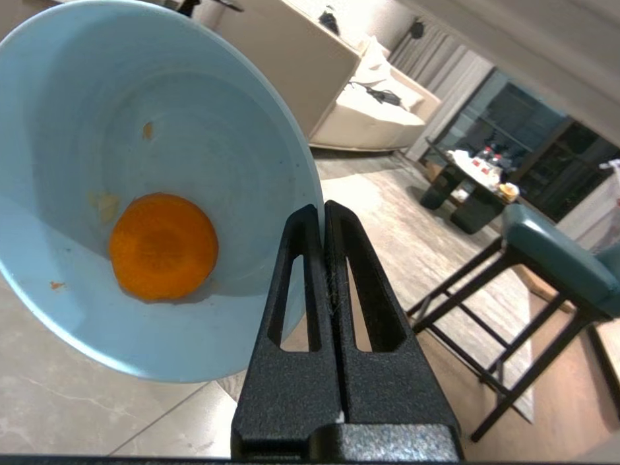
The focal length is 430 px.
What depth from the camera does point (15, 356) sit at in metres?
0.763

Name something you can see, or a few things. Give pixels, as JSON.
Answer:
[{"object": "dish", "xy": [127, 194]}]

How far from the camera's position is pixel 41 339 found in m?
0.821

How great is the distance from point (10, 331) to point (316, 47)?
71.83 inches

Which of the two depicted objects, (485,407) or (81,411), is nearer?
(81,411)

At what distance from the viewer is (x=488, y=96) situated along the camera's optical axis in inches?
180.02

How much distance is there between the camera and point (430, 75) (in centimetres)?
436.8

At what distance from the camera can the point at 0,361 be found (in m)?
0.740

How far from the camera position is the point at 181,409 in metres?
0.897

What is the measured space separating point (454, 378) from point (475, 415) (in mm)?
154

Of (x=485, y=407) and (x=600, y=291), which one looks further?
(x=485, y=407)

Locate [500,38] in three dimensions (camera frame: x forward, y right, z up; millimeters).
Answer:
(466, 204, 209)

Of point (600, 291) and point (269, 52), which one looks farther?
point (269, 52)

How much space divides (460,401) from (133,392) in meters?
1.244

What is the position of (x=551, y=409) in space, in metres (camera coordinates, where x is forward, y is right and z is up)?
(1.959, 1.088, -0.797)

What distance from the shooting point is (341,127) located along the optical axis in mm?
2461

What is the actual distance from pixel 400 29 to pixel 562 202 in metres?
2.443

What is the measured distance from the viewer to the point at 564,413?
1.992 m
